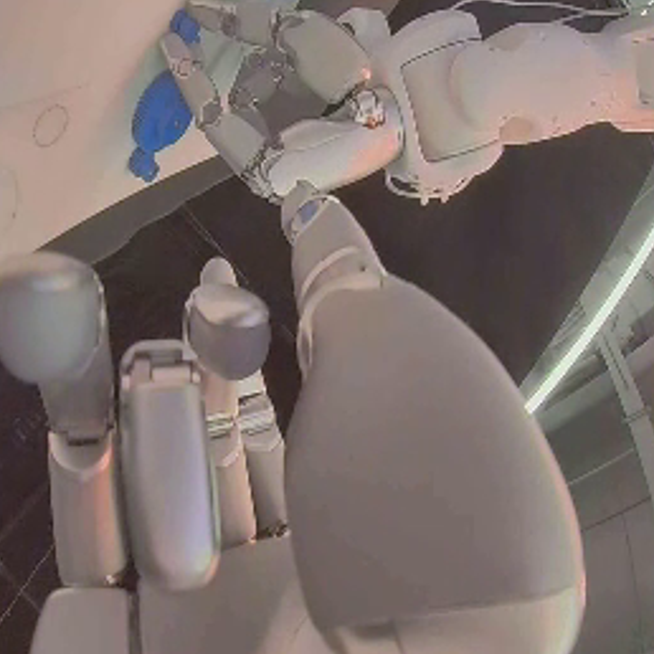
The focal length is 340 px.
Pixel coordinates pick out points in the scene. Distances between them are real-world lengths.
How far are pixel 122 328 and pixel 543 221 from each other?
1313 mm

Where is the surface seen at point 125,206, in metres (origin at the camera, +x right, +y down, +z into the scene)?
(-0.193, -0.093, 0.286)

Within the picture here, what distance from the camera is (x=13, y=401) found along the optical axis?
0.499 meters

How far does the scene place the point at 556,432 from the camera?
2339mm

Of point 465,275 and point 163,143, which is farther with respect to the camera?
point 465,275

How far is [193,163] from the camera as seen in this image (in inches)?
14.24

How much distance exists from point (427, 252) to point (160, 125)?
38.49 inches

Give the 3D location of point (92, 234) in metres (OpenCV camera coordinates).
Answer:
(-0.210, -0.068, 0.260)

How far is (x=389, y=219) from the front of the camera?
1.047 meters

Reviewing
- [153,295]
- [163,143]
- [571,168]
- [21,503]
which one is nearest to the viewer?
[163,143]

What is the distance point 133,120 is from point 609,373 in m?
3.088

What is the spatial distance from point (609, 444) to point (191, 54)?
3059 mm

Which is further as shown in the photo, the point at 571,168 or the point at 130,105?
the point at 571,168

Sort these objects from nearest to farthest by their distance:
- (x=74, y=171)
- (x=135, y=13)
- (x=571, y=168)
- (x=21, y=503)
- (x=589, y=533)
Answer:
(x=135, y=13), (x=74, y=171), (x=21, y=503), (x=571, y=168), (x=589, y=533)

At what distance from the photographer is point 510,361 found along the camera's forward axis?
1.167 metres

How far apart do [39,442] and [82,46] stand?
66.7 centimetres

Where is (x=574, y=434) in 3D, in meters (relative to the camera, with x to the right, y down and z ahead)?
(1.951, 0.672, 2.243)

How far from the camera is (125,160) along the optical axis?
23.9 centimetres

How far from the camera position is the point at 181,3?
6.83 inches

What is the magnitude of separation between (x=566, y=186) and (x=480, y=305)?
484 millimetres

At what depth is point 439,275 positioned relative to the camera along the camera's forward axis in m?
1.106

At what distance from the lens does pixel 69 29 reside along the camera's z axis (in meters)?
0.115

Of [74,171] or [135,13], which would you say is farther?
[74,171]
